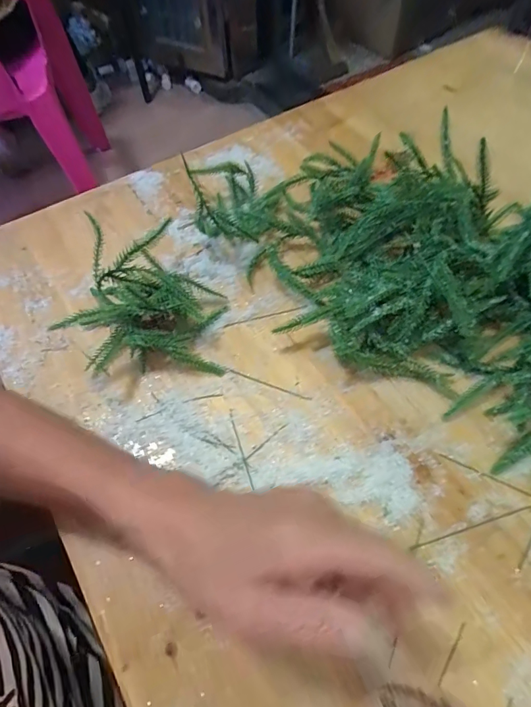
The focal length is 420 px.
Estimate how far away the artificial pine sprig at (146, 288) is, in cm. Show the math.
Edge pixels: (52, 324), (210, 324)
Physical size ~ 14.3 cm
Size in the image = 210 - 52 = 158 px
Distance from the camera = focal length * physical size / size in the image = 420 * 14.3 / 158 = 38.0 cm
